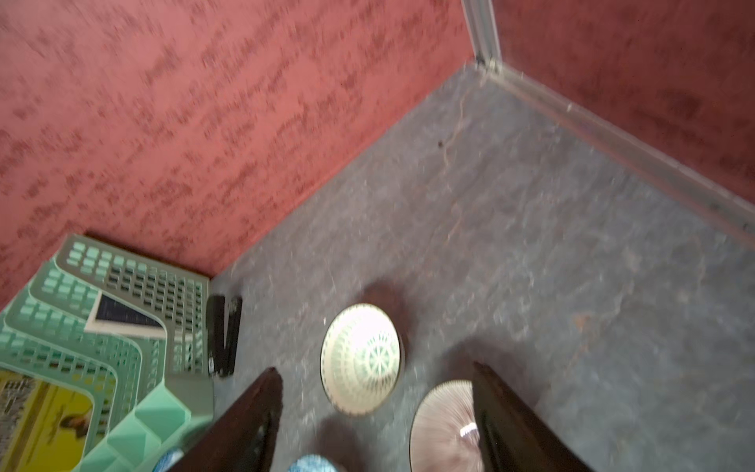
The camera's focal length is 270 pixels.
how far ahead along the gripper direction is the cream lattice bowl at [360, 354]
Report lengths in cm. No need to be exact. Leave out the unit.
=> 20
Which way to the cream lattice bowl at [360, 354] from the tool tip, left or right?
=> left
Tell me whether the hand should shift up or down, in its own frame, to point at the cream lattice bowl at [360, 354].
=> down
